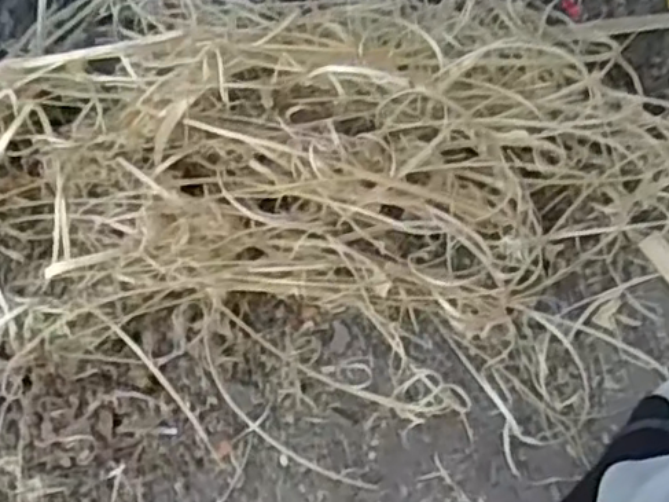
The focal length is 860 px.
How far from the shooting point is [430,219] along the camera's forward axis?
81.5cm

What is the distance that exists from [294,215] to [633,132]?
343 mm

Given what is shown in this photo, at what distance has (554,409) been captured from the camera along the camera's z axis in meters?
0.769

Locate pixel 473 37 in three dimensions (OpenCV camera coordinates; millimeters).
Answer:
(135, -206, 828)

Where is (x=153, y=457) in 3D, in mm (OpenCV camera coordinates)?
(-150, 171, 733)

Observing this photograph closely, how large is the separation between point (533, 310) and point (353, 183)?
0.205 meters

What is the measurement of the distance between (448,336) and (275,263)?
0.555 ft

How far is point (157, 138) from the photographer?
0.723m

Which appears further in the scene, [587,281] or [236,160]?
[587,281]

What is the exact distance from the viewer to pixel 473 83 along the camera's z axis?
0.820 meters

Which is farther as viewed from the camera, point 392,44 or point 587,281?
point 587,281

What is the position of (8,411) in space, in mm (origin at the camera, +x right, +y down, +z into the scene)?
(-267, 132, 734)

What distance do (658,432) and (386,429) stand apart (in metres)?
0.233

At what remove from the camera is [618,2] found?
38.48 inches

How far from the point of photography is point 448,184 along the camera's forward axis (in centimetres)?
78.5

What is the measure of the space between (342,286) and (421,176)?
12.4 cm

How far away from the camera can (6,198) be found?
2.507 ft

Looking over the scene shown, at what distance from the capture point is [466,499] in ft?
2.444

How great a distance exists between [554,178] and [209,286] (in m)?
0.328

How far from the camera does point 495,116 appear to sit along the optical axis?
2.642 ft

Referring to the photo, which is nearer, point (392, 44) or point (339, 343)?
point (392, 44)
